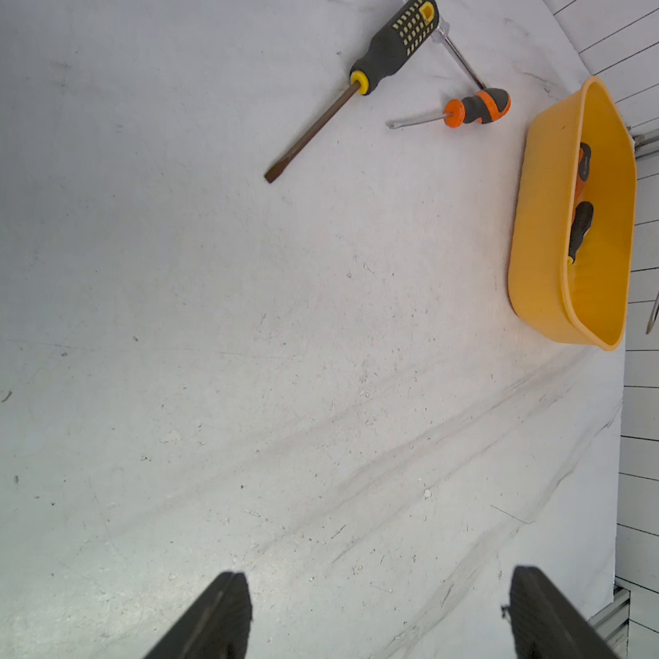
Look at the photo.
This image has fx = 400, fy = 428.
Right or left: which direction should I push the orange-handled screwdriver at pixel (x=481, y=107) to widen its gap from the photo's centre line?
right

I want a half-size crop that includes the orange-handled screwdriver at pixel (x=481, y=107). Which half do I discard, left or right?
left

